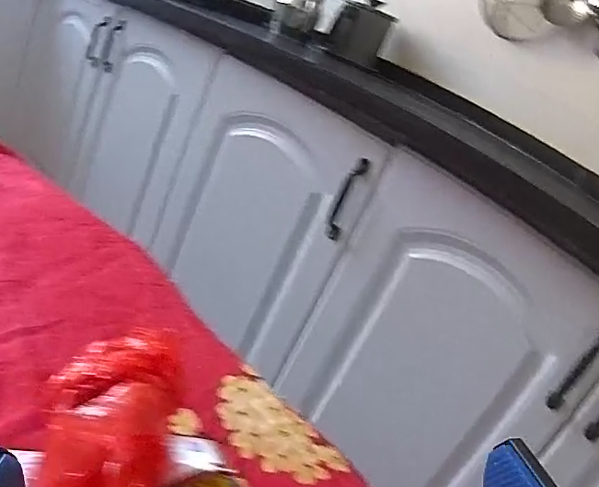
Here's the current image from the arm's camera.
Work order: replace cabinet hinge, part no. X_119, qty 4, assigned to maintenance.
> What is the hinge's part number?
The hinge's part number is X_119.
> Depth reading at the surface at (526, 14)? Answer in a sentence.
The surface at (526, 14) lies at roughly 112.9 cm from the camera.
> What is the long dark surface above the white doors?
It is a kitchen countertop.
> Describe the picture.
A tilted view of a kitchen shows white cabinets with dark handles under a dark countertop, and a shiny red plastic item on a red cloth with a yellow pattern in the foreground.
